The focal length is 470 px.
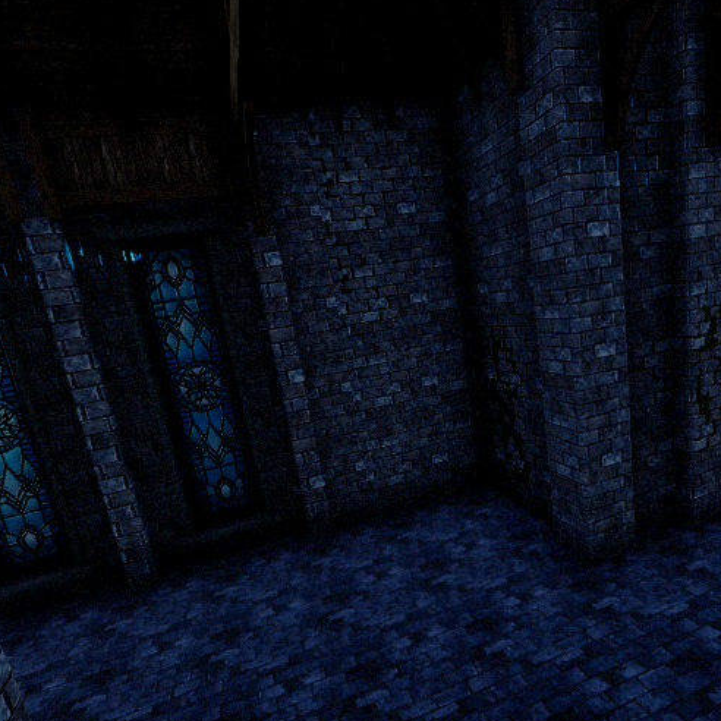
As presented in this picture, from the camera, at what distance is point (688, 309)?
6.19 metres

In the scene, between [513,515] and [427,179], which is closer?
[513,515]

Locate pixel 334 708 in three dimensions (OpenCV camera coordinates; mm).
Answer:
(-262, 3571, 4537)

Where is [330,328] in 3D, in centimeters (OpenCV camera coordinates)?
(-50, -52, 828)

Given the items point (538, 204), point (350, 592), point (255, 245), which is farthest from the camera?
point (255, 245)

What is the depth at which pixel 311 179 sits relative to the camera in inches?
316

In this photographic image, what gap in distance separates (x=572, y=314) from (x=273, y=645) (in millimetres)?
5565

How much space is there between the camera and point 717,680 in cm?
396

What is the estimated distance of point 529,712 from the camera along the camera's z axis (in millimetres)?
4036

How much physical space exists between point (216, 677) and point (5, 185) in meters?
6.95

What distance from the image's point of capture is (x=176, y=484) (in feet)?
25.9

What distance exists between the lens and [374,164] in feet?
27.2

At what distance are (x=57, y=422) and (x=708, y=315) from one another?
381 inches

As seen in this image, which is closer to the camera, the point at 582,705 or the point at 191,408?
the point at 582,705

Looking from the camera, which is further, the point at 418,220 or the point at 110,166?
the point at 418,220

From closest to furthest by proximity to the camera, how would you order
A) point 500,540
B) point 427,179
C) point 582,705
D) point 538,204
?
point 582,705
point 538,204
point 500,540
point 427,179

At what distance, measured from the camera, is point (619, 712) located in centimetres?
385

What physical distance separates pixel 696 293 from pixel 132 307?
819cm

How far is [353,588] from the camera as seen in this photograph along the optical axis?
655cm

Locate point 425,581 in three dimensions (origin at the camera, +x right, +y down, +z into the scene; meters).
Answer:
(0.94, 3.16, 6.40)

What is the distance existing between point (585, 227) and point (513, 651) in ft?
16.3

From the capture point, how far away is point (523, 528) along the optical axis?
7332 millimetres

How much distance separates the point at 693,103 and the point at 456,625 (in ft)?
23.4
